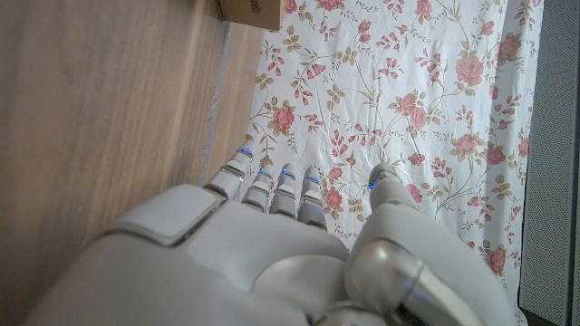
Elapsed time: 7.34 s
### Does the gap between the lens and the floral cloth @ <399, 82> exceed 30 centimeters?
yes

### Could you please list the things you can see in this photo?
Robot hand, floral cloth, cardboard box, wooden surface, grey mesh-like panel

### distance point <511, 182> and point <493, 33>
40.8 centimeters

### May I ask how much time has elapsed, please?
The elapsed time is 7.34 s.

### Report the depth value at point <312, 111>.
55.4 centimeters

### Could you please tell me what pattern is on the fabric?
The fabric has pink and red roses with green-brown leaves and stems on a pale background.

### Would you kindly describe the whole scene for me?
A grey and silver robotic hand reaches over a light cloth printed with flowers. A brown wood-grain surface is on the left, with part of a brown box at the top, and a dark grey textured panel runs along the right side. The hand doesn't appear to be holding anything.

